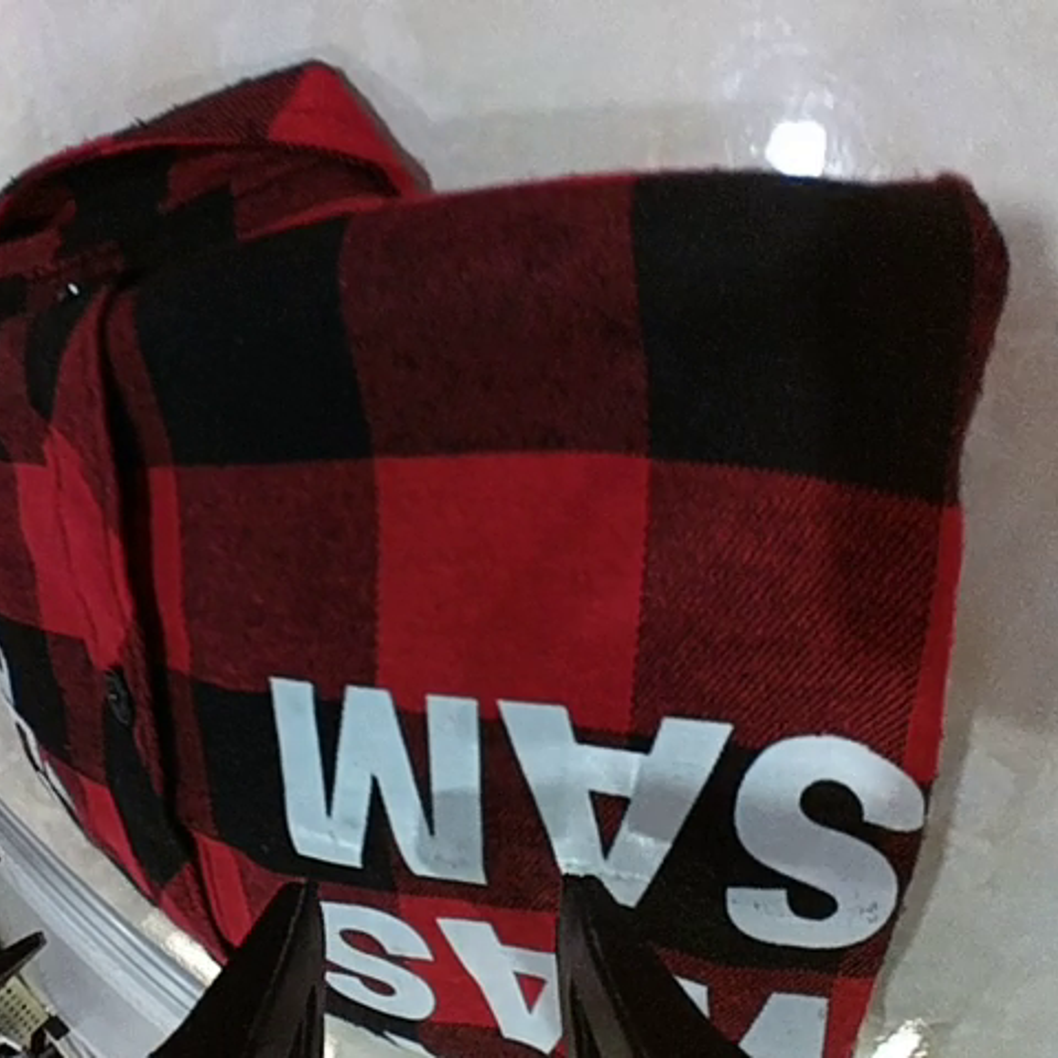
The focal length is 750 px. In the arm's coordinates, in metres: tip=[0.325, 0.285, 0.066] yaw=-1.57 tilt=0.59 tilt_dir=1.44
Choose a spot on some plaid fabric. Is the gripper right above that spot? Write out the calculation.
Plaid fabric: at (600, 446)
Where the gripper would land: (514, 827)
Error right in the image ~ 0.006 m
Error up in the image ~ 0.058 m
Image right, in the arm's axes = (cos(yaw), sin(yaw)) = (cos(-1.57), sin(-1.57)) = (0.001, -1.000)
Image up, in the arm's axes = (-sin(yaw), cos(yaw)) = (1.000, 0.001)
Move = error right * image right + error up * image up = 0.006 * (0.001, -1.000) + 0.058 * (1.000, 0.001) = (0.058, -0.006) m
Target = tip + move = (0.325, 0.285) + (0.058, -0.006) = (0.383, 0.279) m
Distance to move = sqrt(0.058**2 + (-0.006)**2) = 0.058 m
Lined up (within 0.02 m)? 0.058 >= 0.02, so no
